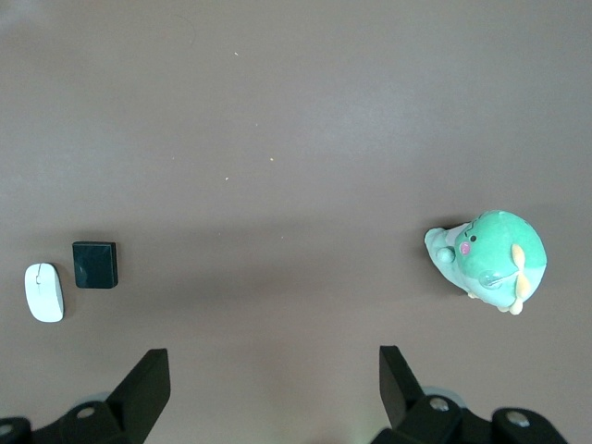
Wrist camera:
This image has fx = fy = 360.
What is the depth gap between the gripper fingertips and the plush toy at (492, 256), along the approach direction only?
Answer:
It's 264 millimetres.
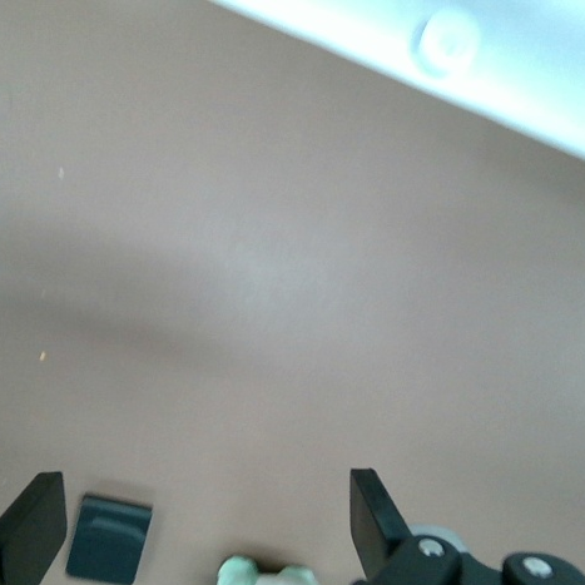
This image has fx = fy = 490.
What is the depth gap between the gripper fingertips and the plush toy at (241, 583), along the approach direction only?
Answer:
It's 276 millimetres.
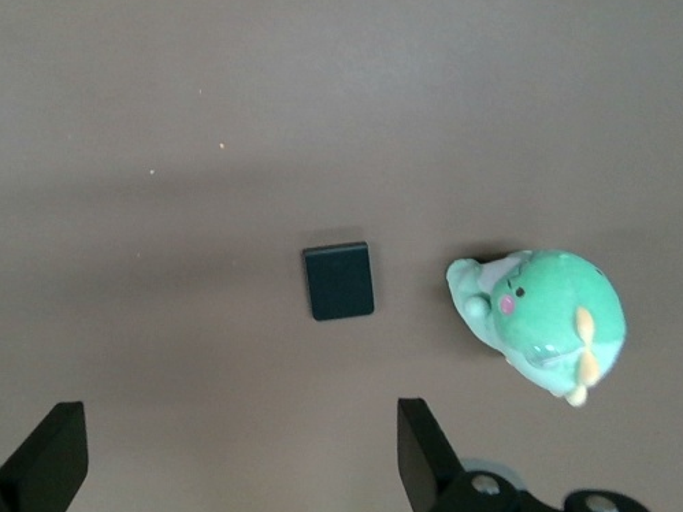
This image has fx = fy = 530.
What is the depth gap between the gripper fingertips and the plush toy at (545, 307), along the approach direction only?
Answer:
It's 258 millimetres.
